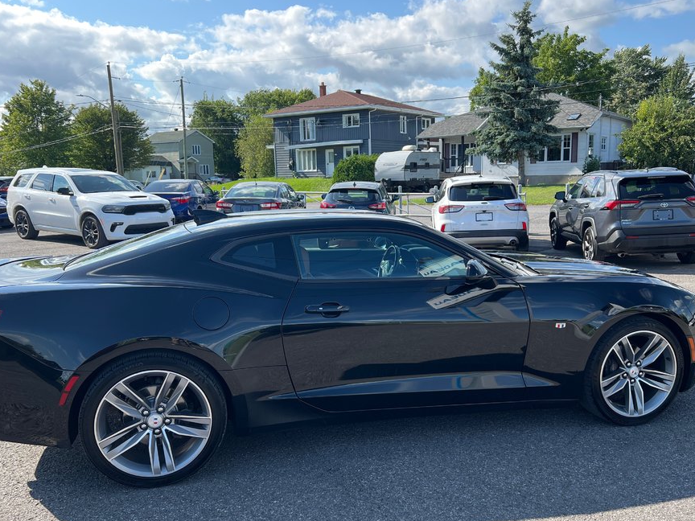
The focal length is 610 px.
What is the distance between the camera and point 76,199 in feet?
48.9

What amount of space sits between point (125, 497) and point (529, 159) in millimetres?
39046

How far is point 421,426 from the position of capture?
422 cm

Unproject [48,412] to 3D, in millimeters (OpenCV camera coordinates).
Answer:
(-1625, 827, 3364)

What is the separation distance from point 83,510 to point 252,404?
1.04 meters

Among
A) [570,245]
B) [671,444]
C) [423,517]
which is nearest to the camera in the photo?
[423,517]

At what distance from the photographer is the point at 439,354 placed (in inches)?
149

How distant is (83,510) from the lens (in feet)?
10.8

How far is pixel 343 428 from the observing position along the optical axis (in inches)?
168

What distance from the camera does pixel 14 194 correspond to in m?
17.0

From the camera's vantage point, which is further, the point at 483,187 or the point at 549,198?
the point at 549,198

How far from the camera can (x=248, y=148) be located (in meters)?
62.9

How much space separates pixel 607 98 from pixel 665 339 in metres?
71.2

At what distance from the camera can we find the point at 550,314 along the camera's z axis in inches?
155

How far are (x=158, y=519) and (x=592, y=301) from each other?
2.94 metres

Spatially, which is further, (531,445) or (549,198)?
(549,198)

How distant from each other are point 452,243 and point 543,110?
114ft

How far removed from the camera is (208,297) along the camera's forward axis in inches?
140

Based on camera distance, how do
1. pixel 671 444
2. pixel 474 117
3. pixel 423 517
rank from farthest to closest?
1. pixel 474 117
2. pixel 671 444
3. pixel 423 517

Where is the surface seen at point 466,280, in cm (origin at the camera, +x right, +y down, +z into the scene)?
(76, 13, 388)

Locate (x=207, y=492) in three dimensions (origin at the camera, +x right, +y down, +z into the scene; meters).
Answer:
(-0.78, 1.30, 3.42)

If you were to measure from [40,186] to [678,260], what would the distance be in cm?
1533
